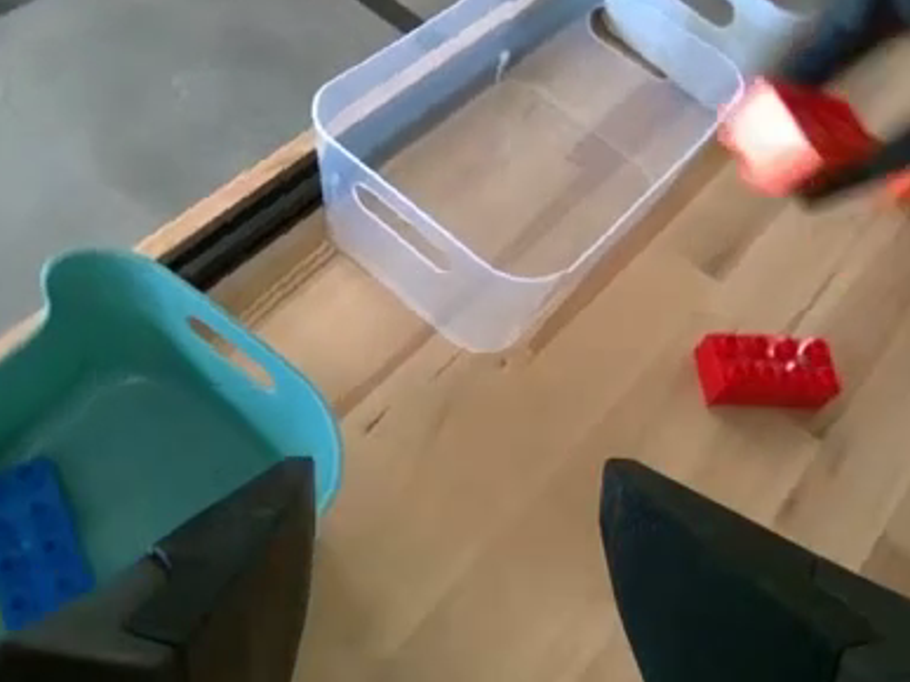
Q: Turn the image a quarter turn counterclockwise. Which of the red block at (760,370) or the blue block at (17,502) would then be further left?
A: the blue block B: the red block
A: B
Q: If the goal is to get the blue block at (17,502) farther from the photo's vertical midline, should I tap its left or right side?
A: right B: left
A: A
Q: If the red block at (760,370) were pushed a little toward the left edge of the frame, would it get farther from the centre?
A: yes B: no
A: B
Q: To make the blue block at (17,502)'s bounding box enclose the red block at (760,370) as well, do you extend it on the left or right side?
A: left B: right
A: B
